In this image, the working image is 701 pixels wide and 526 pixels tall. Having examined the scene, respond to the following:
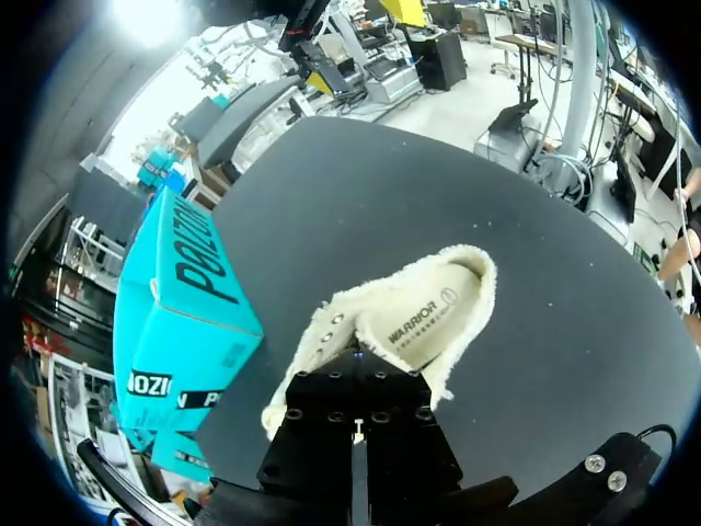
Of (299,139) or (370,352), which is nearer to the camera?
(370,352)

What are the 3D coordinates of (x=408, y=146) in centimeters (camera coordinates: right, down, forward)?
(7.9, -19.0, 31.6)

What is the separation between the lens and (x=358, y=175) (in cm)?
32.9

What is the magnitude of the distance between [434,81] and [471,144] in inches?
35.79

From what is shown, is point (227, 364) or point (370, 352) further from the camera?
point (227, 364)

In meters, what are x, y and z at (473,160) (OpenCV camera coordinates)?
(0.158, -0.147, 0.260)

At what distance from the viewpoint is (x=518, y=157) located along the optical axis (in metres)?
0.686

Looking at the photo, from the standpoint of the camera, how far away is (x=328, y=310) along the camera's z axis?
0.138 meters

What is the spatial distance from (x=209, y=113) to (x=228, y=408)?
2.159 metres

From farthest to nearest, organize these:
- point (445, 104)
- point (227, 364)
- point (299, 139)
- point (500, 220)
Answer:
point (445, 104) → point (299, 139) → point (227, 364) → point (500, 220)

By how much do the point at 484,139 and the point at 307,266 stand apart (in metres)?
0.948

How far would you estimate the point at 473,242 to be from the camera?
222 mm

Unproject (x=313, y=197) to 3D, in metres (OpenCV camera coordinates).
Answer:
(-0.068, -0.113, 0.349)

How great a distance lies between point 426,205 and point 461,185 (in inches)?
2.13

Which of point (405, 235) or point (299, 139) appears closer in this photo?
point (405, 235)

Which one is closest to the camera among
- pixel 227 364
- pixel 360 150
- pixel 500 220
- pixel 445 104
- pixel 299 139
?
pixel 500 220

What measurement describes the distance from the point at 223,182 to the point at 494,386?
4.583 ft

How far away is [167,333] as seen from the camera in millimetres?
170

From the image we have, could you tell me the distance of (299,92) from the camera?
928 millimetres

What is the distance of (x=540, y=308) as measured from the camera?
16.9cm

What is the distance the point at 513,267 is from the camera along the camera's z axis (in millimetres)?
195

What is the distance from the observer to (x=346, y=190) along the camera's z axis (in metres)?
0.326

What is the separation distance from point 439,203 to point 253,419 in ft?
1.209
